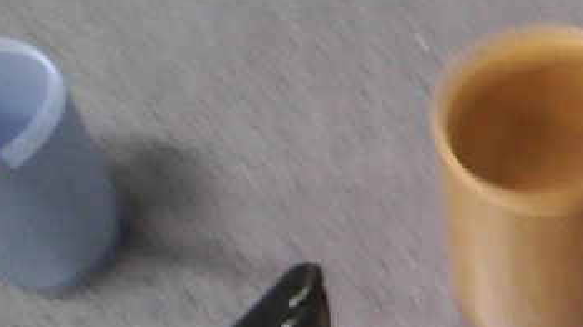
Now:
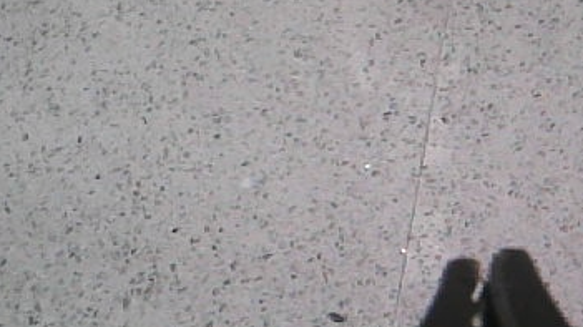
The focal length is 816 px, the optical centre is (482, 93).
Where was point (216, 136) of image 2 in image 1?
out of view
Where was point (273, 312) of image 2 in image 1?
out of view
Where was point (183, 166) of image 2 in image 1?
out of view
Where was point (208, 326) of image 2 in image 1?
out of view
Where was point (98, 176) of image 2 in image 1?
out of view
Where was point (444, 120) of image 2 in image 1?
out of view
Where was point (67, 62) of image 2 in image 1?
out of view
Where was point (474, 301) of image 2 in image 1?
on the gripper
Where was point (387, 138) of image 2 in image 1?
out of view
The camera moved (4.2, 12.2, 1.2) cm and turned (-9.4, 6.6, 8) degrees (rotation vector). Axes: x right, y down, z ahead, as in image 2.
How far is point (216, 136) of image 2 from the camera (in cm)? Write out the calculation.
Match in image 1: out of view, so can't triangulate
Depth ≈ 30.5 cm
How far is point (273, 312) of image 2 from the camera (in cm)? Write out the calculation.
Match in image 1: out of view, so can't triangulate
Depth ≈ 27.1 cm
